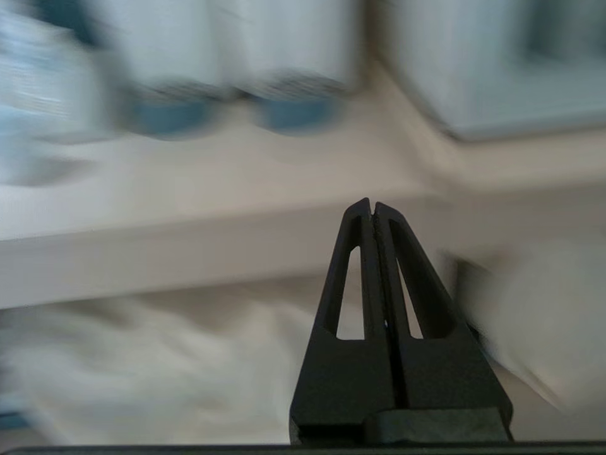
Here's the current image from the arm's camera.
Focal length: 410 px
<question>Estimate the distance between the camera and pixel (x=327, y=216). Measure in mm. Spell it out.</question>
<answer>Four hundred fifty-two millimetres.</answer>
<question>Estimate the distance between the camera and pixel (x=414, y=119). Measure in mm. Spell it out.</question>
<answer>Five hundred thirty-two millimetres.</answer>
<question>I want to know how far pixel (x=302, y=94) is from the camera. Measure in mm. Spell it out.</question>
<answer>Five hundred ninety-one millimetres.</answer>
<question>What's the z-distance of pixel (x=216, y=220) from the camera? Measure in mm. Spell it out.</question>
<answer>Four hundred fifty millimetres.</answer>
<question>Compute the depth of pixel (x=160, y=311) in camera coordinates. Measure in mm. Spell it out.</question>
<answer>Seven hundred twenty-eight millimetres.</answer>
<question>need distance pixel (x=216, y=220) to pixel (x=327, y=216)
Measure in mm. Spell it out.</question>
<answer>One hundred twenty-one millimetres.</answer>
<question>Is the camera closer to pixel (x=392, y=177) than to pixel (x=120, y=35)? Answer yes or no.</question>
<answer>Yes.</answer>
